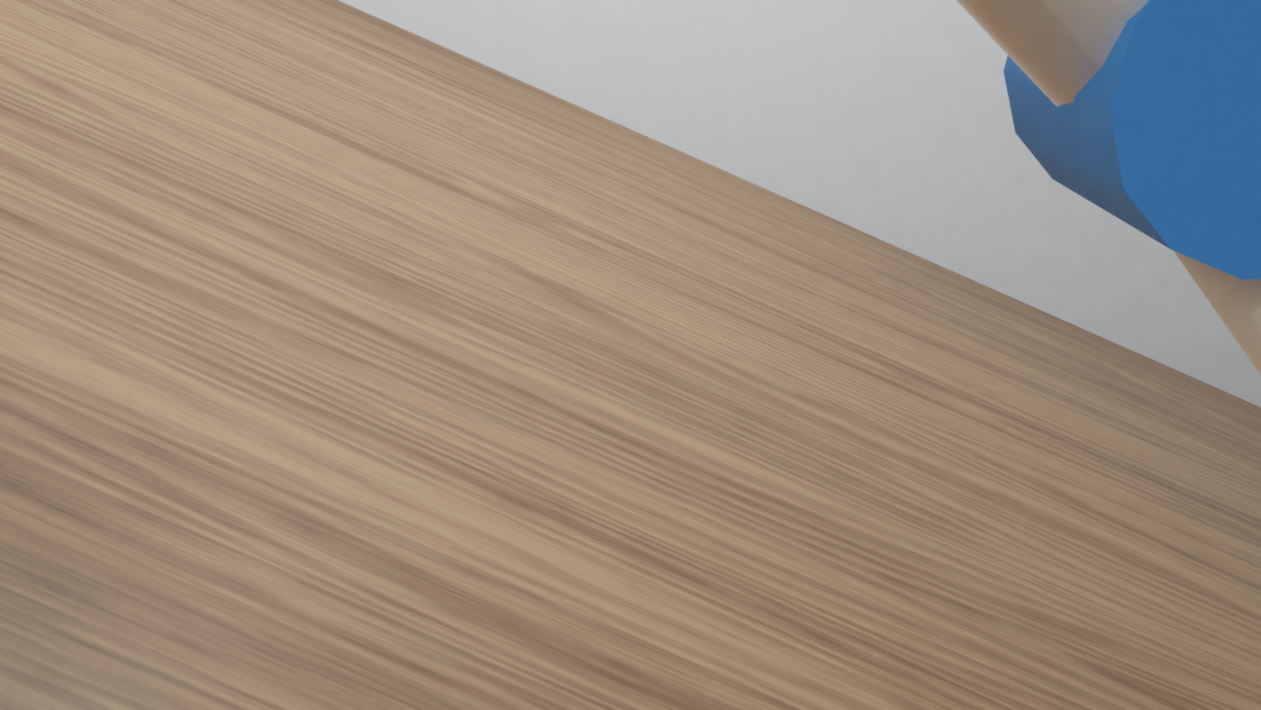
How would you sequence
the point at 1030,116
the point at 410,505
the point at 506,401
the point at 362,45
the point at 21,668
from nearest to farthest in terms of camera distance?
the point at 1030,116 < the point at 21,668 < the point at 410,505 < the point at 506,401 < the point at 362,45

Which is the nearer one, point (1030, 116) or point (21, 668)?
point (1030, 116)

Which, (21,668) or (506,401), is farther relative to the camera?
(506,401)

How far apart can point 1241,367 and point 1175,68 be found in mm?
2134

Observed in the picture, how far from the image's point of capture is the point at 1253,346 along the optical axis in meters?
0.223

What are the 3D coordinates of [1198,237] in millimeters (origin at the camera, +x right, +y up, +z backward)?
(99, 21, -204)

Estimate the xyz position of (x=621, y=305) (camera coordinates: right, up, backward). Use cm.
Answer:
(-0.9, 4.5, -108.0)

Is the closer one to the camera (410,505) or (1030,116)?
(1030,116)

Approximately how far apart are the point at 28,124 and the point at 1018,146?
161.0cm

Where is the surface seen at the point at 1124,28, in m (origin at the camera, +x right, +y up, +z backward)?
(0.084, 0.055, -0.197)

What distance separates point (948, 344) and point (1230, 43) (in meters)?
1.349

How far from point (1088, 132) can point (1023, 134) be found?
0.159ft

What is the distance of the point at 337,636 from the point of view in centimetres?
48.6

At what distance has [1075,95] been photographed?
21.5 centimetres

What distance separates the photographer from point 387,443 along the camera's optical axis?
657mm

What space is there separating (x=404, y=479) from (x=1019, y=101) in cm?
44.2

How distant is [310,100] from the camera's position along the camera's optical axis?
4.336 ft

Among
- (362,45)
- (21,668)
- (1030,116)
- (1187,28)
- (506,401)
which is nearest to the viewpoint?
(1187,28)

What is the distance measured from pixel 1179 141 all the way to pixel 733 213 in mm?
1551

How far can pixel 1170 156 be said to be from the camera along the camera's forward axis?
0.656 feet

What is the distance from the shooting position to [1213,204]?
20.2 cm

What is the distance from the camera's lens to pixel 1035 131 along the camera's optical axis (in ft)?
0.820

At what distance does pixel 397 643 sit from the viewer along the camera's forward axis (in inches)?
19.61
